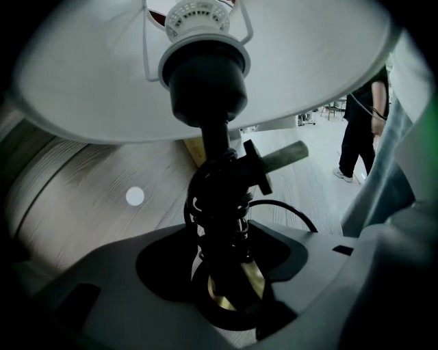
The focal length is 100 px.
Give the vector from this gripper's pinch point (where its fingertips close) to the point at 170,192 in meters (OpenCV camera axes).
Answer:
(-0.174, 0.011, 0.212)

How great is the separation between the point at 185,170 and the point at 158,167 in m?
0.112

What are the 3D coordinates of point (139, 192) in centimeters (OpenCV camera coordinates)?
(-21.5, 5.2, 23.6)

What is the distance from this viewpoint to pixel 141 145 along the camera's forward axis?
0.241 meters

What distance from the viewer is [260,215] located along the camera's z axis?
8.91 inches

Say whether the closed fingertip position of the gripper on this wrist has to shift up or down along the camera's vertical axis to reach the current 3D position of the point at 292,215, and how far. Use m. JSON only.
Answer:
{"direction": "down", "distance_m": 0.042}

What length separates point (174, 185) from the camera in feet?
1.110

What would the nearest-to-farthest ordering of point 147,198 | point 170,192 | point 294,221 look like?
1. point 294,221
2. point 147,198
3. point 170,192

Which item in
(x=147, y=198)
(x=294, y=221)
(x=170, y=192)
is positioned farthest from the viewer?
(x=170, y=192)

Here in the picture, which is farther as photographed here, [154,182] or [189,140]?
[189,140]

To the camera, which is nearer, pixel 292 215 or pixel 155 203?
pixel 292 215

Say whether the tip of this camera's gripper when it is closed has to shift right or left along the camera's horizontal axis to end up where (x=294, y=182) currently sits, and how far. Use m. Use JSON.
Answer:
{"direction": "right", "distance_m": 0.207}

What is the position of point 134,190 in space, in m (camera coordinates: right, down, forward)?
(-0.224, 0.043, 0.222)

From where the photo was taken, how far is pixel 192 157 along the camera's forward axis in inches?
16.68

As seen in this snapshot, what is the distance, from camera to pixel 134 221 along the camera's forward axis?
0.698ft

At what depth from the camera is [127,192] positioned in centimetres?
20.8

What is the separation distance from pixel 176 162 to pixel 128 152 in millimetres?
162

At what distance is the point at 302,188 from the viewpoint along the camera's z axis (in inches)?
9.41

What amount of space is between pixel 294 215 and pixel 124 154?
1.413 ft

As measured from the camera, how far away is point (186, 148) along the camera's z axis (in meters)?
0.399

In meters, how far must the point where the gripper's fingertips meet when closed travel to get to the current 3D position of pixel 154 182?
0.264

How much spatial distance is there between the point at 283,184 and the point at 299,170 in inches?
3.48

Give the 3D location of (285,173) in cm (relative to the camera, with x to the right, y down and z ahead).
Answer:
(21.1, -0.2, 29.9)

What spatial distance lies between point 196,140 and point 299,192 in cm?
37.4

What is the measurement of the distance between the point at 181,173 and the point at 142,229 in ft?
0.729

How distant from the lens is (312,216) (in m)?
0.176

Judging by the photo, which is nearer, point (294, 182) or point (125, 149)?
point (125, 149)
